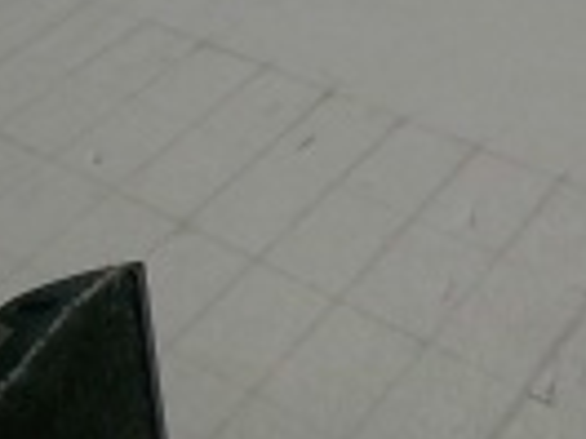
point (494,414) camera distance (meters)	0.151
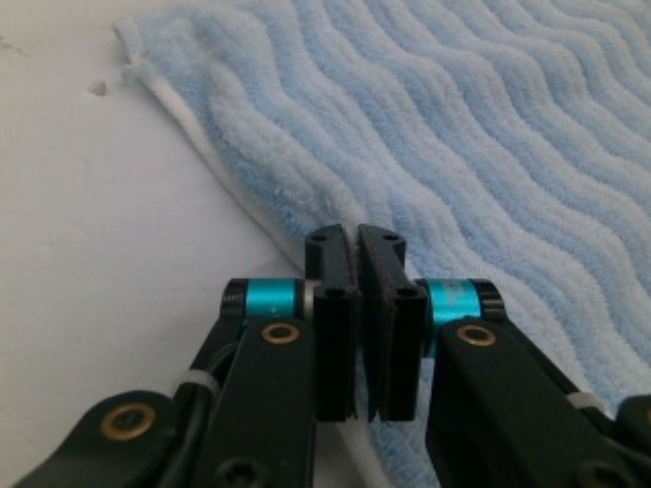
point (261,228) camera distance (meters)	0.118
